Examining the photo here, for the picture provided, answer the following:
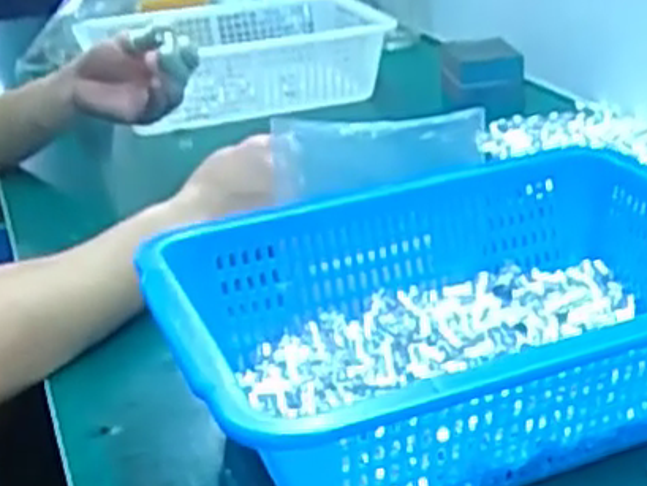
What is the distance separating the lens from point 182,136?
1050 millimetres

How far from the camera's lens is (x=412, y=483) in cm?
44.2

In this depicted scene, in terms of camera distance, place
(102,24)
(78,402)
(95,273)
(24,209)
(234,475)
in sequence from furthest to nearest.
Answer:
1. (102,24)
2. (24,209)
3. (95,273)
4. (78,402)
5. (234,475)

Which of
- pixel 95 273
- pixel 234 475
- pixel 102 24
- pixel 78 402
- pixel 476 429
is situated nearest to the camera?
pixel 476 429

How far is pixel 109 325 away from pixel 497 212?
0.802 ft

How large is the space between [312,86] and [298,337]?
23.58 inches

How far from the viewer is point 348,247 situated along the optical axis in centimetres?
59.4

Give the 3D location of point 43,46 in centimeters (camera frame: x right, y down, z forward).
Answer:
(-34.2, -24.1, 135.3)

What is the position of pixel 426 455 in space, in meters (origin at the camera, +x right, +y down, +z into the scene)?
(0.044, 0.092, 0.433)

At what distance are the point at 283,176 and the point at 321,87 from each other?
426mm

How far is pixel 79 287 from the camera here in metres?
0.64

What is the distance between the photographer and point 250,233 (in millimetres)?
582

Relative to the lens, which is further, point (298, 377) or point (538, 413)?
point (298, 377)

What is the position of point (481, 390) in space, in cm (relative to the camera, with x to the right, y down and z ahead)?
(6.3, 5.9, 39.9)

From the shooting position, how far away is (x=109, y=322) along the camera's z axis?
2.066 feet

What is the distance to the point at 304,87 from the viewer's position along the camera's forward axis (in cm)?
113.7

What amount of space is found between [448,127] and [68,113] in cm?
43.9

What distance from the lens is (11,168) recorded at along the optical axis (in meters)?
1.01

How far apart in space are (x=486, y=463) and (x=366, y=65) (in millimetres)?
734

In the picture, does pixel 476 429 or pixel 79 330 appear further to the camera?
pixel 79 330

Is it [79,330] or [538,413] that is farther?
[79,330]

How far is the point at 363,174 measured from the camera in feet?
2.04

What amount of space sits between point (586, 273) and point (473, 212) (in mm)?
81
